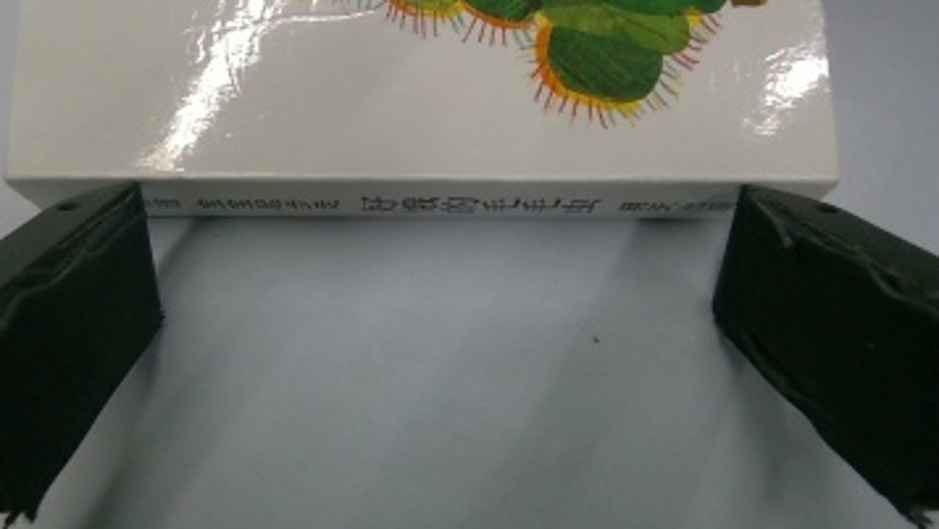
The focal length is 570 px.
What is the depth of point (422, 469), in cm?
8.4
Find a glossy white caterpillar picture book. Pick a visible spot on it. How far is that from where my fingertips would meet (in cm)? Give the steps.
Where the fingertips would meet: pixel (450, 223), depth ≈ 11.2 cm
Glossy white caterpillar picture book: pixel (422, 56), depth ≈ 9.0 cm
Ahead = object depth − fingertip depth = 9.0 − 11.2 = -2.2 cm
Right of the fingertips ≈ -0.6 cm
Down from the fingertips ≈ -2.7 cm
Distance = √(ahead² + right² + down²) = √((-2.2)² + (-0.6)² + (-2.7)²) = 3.5 cm
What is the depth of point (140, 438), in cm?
8.6
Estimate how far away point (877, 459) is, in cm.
6.2
